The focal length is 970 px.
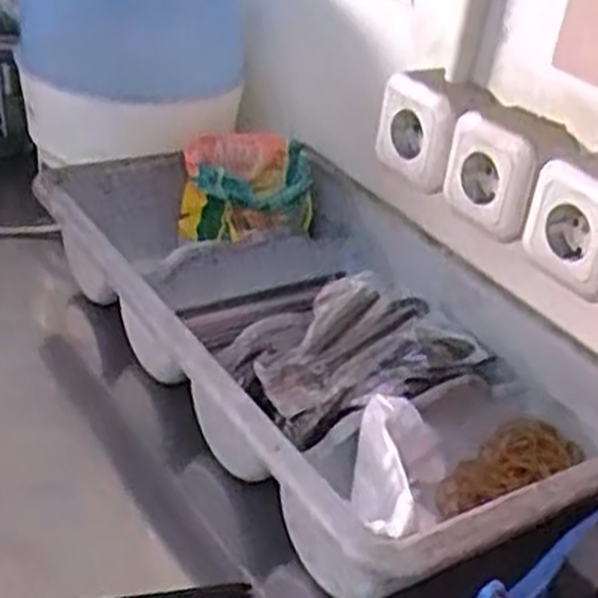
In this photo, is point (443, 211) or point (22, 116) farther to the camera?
point (22, 116)

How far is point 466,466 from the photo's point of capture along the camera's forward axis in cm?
71.8

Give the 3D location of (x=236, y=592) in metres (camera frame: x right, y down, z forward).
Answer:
(-0.040, 0.187, 0.615)

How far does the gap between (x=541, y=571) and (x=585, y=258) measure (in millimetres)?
215

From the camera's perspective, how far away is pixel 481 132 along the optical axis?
71.6 centimetres

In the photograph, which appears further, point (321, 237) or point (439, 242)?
point (321, 237)

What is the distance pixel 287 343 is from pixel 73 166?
11.38 inches

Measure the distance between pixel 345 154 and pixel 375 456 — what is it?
0.657 metres

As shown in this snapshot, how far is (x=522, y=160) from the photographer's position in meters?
0.694

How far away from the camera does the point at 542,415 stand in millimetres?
754

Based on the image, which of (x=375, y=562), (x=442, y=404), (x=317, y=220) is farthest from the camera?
(x=317, y=220)

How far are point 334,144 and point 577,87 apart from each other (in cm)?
55.1

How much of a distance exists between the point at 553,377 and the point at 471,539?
0.233 m

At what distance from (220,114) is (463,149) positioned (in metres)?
0.361

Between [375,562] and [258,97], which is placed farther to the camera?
[258,97]

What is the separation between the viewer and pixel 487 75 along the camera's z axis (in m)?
0.771

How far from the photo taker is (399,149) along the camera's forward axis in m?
0.822

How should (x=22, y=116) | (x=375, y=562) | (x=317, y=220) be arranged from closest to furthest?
(x=375, y=562), (x=317, y=220), (x=22, y=116)

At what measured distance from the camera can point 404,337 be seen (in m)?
0.756

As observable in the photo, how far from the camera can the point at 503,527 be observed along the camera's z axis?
55.9 cm

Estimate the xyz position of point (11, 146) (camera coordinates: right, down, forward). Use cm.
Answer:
(-32.6, -17.3, 110.1)

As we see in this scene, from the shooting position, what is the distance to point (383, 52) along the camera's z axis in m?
1.099

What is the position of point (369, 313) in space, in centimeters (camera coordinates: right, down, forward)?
(5.5, 1.1, 76.4)
